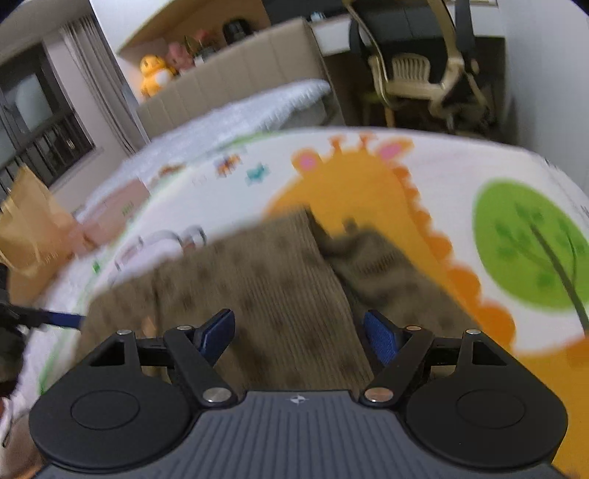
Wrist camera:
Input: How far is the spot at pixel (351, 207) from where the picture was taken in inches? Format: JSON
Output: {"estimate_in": 11.2}
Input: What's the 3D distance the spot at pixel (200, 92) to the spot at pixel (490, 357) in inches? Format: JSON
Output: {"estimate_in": 70.8}
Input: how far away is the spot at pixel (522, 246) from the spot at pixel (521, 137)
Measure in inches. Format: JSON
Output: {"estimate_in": 48.3}
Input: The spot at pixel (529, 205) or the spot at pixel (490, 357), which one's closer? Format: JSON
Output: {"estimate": "spot at pixel (490, 357)"}
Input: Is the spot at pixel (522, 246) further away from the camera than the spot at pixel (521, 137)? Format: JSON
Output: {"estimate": false}
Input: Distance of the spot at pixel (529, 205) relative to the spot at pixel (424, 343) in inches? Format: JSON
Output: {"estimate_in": 8.9}
